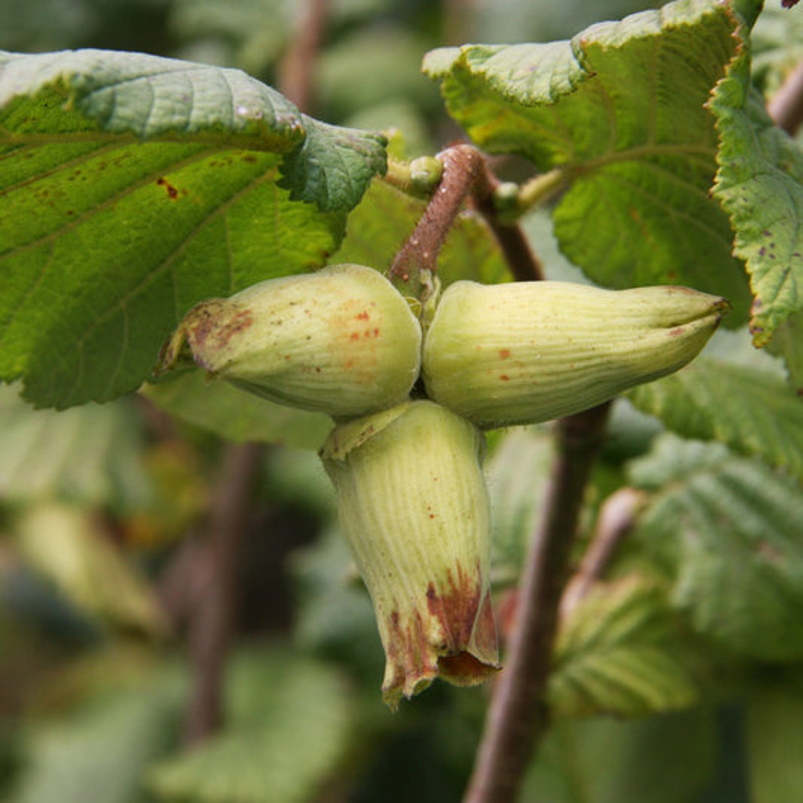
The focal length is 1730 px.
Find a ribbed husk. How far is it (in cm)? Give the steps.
Location: (421, 540)
Endpoints: (396, 407), (445, 678)
Span in the image = √((445 − 396)² + (678 − 407)²) = 275 px
Physical span ≈ 3.7 cm
Distance = focal length × physical span ÷ span in the image = 1730 × 3.7 ÷ 275 = 23.3 cm
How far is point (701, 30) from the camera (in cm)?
24.7
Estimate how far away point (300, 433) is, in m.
0.309
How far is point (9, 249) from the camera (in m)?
0.261
